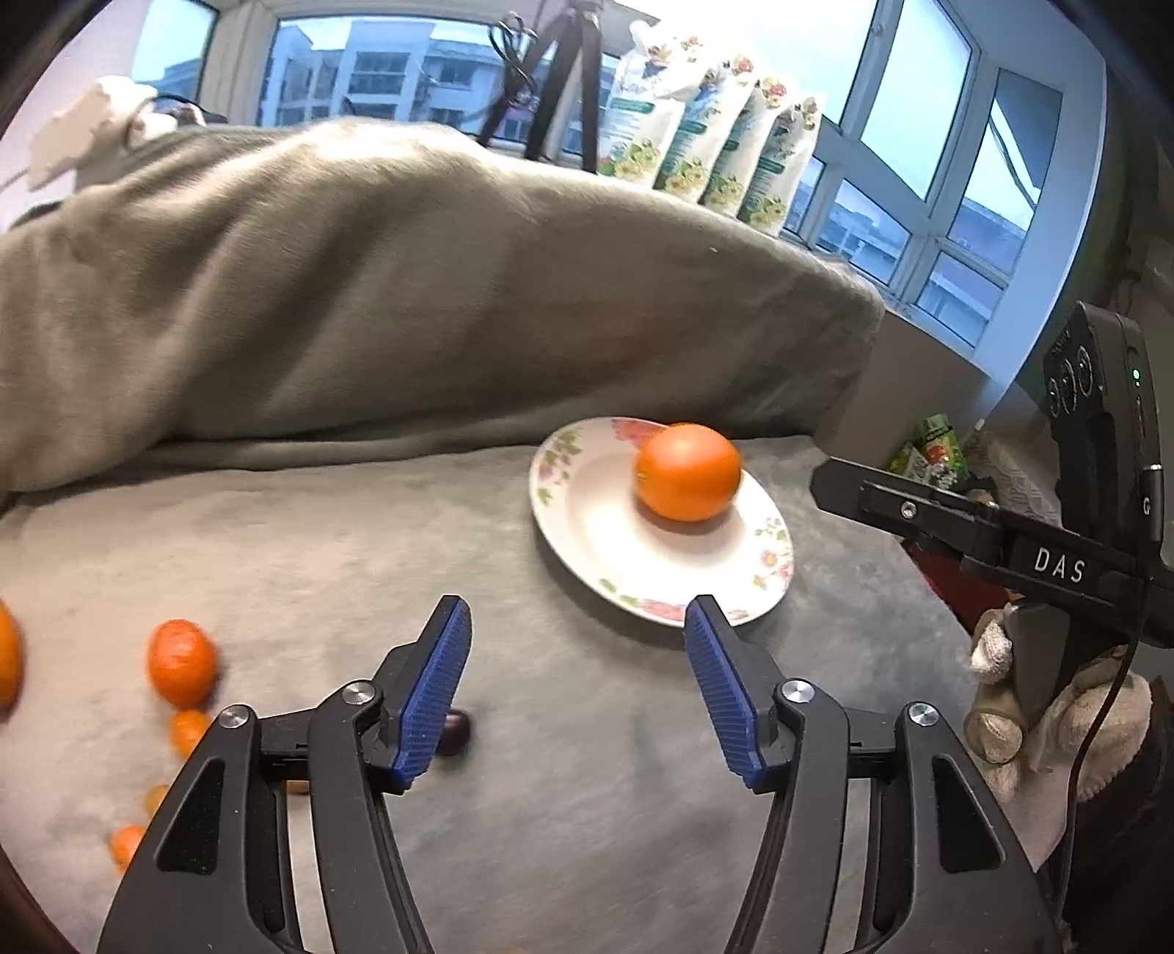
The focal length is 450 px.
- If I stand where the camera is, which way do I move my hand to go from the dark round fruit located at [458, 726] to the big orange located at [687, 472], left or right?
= right
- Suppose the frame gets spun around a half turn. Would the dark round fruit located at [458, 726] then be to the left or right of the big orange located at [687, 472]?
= right
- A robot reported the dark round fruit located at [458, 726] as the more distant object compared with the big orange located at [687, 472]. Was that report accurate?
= no
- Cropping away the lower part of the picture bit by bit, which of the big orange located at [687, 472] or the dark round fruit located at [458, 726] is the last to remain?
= the big orange
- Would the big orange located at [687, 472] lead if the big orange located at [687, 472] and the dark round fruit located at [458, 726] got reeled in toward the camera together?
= no
